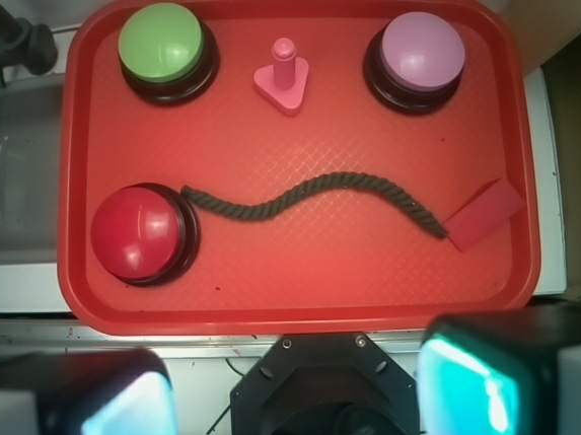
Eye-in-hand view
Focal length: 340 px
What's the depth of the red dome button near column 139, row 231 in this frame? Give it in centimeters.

25.3 centimeters

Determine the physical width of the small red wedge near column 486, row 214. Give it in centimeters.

3.3 centimeters

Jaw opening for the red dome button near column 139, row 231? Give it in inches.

3.2 inches

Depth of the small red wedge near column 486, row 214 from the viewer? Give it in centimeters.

28.2 centimeters

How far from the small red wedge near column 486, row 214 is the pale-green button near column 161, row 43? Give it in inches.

12.1 inches

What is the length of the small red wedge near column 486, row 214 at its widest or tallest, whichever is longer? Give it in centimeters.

6.7 centimeters

